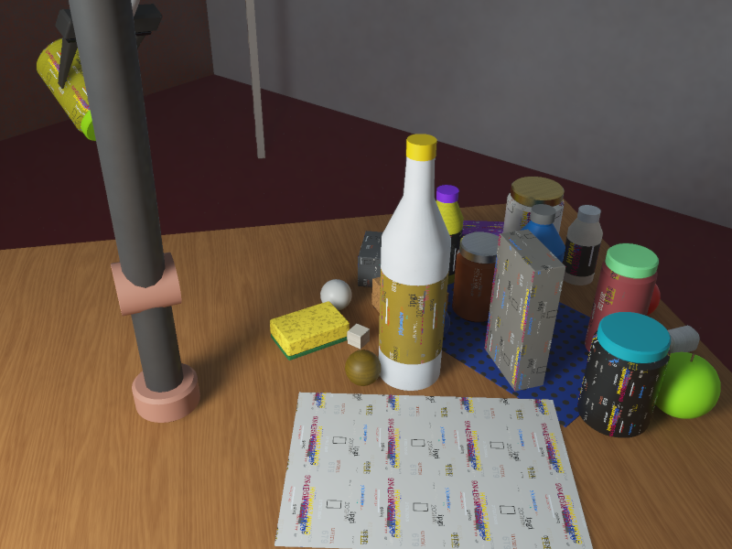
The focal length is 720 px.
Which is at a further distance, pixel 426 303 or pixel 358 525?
pixel 426 303

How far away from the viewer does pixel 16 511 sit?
2.295 feet

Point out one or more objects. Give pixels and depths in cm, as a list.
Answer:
- bottle [414, 276]: 76.3 cm

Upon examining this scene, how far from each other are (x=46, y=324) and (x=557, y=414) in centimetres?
66.4

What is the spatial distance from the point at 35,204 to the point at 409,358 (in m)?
2.805

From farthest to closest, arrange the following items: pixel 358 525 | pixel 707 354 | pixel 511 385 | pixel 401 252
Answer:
pixel 707 354 → pixel 511 385 → pixel 401 252 → pixel 358 525

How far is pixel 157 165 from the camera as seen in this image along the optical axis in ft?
11.532

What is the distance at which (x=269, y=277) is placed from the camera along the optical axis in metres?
1.052

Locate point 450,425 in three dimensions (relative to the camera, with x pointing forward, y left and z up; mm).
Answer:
(801, -94, -169)

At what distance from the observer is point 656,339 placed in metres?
0.738

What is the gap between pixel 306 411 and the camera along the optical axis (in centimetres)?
81.8

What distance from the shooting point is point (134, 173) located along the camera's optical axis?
0.606 m

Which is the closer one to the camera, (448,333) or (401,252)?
(401,252)

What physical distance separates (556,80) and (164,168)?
1893mm

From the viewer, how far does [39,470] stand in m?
0.743

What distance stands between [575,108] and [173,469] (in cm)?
291.4

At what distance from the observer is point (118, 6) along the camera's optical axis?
1.637 feet

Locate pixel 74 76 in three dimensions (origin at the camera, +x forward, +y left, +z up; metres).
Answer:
(1.042, 0.423, 0.288)
